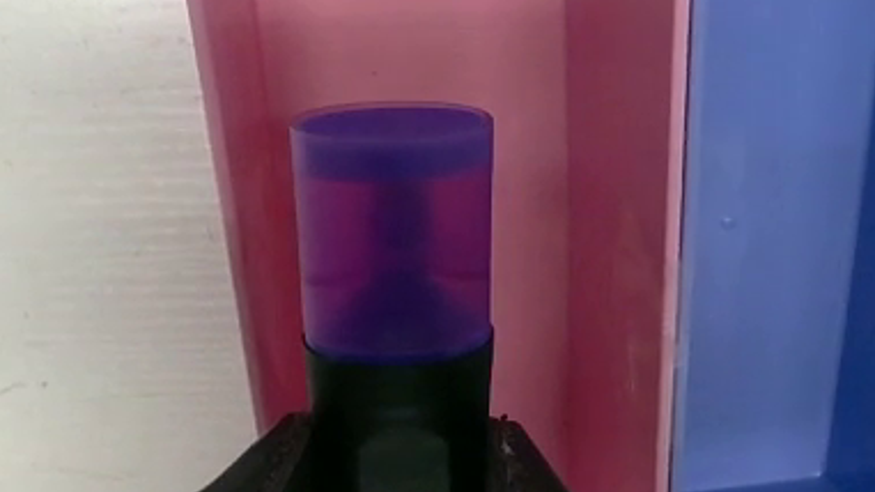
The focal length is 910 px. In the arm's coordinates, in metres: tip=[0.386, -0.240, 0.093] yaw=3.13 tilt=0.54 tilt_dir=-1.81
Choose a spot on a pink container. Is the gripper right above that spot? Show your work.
Pink container: at (579, 123)
Spot straight below the gripper: (402, 438)
Gap right in the picture ≈ 0.045 m
Gap up in the picture ≈ 0.044 m
Picture right, in the arm's axes = (cos(yaw), sin(yaw)) = (cos(3.13), sin(3.13)) = (-1.000, 0.012)
Picture up, in the arm's axes = (-sin(yaw), cos(yaw)) = (-0.012, -1.000)
Move = gap right * picture right + gap up * picture up = 0.045 * (-1.000, 0.012) + 0.044 * (-0.012, -1.000) = (-0.046, -0.043) m
Goal = tip + move = (0.386, -0.240) + (-0.046, -0.043) = (0.340, -0.283) m
Length of the move = sqrt((-0.046)^2 + (-0.043)^2) = 0.063 m
Lined up (within 0.02 m)? 0.063 >= 0.02, so no
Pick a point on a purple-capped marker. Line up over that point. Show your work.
Purple-capped marker: at (391, 226)
Spot straight below the gripper: (402, 438)
Gap right in the picture ≈ -0.002 m
Gap up in the picture ≈ 0.042 m
Picture right, in the arm's axes = (cos(yaw), sin(yaw)) = (cos(3.13), sin(3.13)) = (-1.000, 0.012)
Picture up, in the arm's axes = (-sin(yaw), cos(yaw)) = (-0.012, -1.000)
Move = gap right * picture right + gap up * picture up = -0.002 * (-1.000, 0.012) + 0.042 * (-0.012, -1.000) = (0.001, -0.042) m
Goal = tip + move = (0.386, -0.240) + (0.001, -0.042) = (0.387, -0.282) m
Length of the move = sqrt(0.001^2 + (-0.042)^2) = 0.042 m
Lined up before moving (within 0.02 m)? 0.042 >= 0.02, so no
